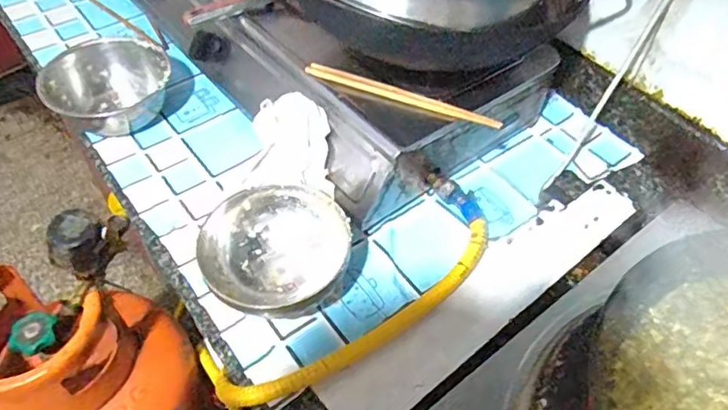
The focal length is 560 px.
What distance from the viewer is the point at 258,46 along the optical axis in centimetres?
76.7

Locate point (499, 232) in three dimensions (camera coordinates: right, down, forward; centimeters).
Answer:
(16.1, 3.2, 66.1)

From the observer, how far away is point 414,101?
0.64m

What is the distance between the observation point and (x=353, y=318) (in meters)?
0.59

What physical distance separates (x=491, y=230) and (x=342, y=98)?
0.23 metres

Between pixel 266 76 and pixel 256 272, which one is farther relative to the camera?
pixel 266 76

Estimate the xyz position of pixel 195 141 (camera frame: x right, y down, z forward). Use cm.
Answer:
(-22.6, -8.5, 76.5)

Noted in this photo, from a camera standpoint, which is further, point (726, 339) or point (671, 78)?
point (671, 78)

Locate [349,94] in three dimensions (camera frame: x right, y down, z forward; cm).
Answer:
(-1.7, -12.7, 64.7)

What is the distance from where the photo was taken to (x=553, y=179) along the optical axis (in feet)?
2.36

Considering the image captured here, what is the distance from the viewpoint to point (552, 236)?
0.66m

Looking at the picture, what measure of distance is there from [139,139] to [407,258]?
1.312 ft

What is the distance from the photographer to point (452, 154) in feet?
2.23

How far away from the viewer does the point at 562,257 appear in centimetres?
64.3

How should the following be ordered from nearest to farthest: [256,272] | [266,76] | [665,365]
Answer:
[665,365], [256,272], [266,76]

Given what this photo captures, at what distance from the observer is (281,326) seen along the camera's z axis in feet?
1.91

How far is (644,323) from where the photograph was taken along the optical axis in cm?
47.8

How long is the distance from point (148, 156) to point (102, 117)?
0.241 ft

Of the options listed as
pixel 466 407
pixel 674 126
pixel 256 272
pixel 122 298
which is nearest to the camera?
pixel 466 407

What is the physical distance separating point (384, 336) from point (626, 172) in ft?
1.36

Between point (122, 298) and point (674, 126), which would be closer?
point (674, 126)

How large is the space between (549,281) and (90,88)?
66.9 cm

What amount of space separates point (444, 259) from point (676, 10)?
394 mm
